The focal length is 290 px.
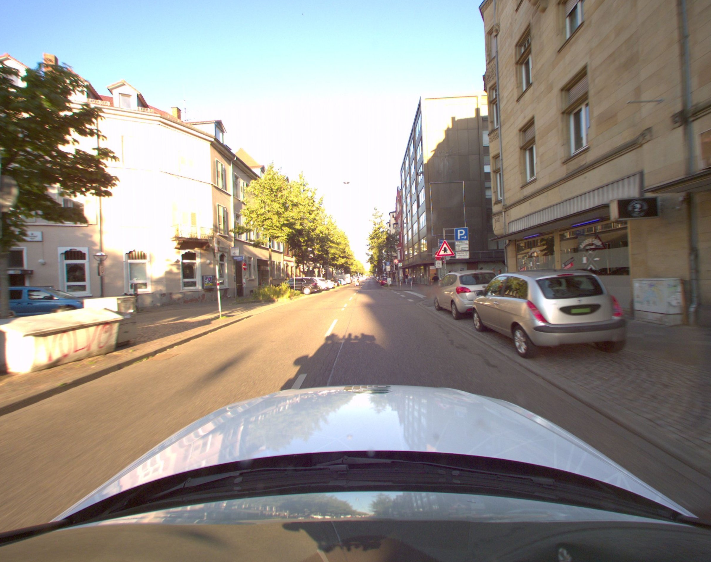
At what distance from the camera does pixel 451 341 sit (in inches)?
257

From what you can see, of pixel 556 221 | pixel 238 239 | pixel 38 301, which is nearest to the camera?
pixel 556 221

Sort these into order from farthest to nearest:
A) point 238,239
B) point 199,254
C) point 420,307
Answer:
point 238,239 → point 199,254 → point 420,307

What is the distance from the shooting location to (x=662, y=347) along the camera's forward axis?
4819 millimetres

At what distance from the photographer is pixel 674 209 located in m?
6.27

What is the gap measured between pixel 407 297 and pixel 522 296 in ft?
47.8

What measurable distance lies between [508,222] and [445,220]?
20.8 metres

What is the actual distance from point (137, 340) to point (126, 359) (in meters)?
1.79

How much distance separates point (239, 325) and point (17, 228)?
62.6 feet

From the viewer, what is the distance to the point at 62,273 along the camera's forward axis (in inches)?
742

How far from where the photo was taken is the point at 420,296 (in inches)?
786

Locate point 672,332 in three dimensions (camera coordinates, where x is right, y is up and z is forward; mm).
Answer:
(6336, -1019, 5562)

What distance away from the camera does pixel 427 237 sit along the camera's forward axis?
113 ft

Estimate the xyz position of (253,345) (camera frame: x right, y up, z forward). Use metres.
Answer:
(-2.39, -1.49, 6.85)

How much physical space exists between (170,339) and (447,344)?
690 centimetres

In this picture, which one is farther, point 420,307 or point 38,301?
point 38,301

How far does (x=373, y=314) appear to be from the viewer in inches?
450

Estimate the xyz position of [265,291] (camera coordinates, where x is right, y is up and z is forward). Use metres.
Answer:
(-6.62, -0.74, 21.42)

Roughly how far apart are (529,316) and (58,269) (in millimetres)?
26119

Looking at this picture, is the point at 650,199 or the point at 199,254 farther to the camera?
the point at 199,254

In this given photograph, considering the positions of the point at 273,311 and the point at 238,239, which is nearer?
the point at 273,311

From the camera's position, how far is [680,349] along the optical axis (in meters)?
4.62

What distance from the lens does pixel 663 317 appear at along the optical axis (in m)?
6.31
